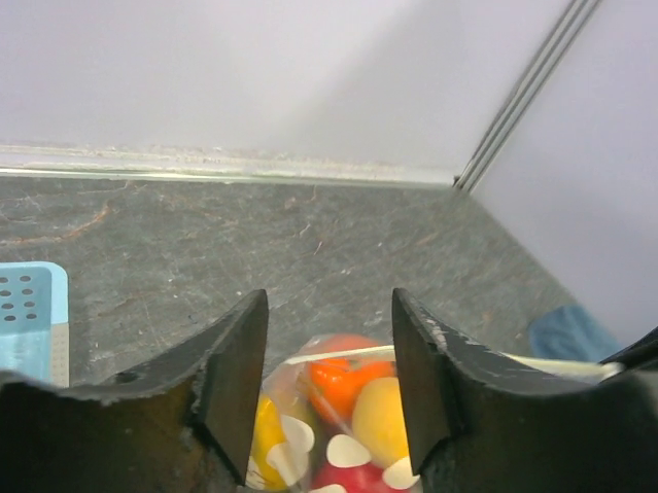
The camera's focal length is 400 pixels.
i need the depth for the point at [38, 366]
[A] 579 mm [B] 346 mm [C] 969 mm [D] 207 mm
B
Is it the point at [641, 106] or the point at [64, 234] that's closer to the camera?
[A] the point at [64, 234] [B] the point at [641, 106]
A
Which is at a greater distance from the camera, the point at [610, 159] or the point at [364, 436]?
[A] the point at [610, 159] [B] the point at [364, 436]
A
